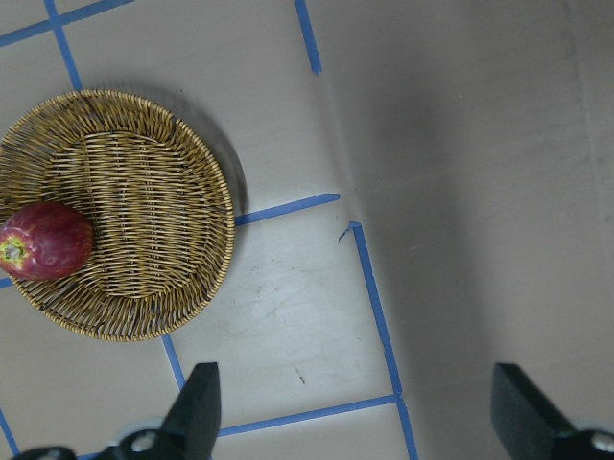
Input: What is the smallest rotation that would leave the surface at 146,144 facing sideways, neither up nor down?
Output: 87°
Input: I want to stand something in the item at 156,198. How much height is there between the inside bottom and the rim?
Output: 1.3 inches
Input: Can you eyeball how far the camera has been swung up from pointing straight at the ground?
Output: 13°
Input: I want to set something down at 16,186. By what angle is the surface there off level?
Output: 34°
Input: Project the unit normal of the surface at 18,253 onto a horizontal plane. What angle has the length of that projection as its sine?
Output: 16°
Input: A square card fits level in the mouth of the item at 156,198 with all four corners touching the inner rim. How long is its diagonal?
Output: 9.4 inches
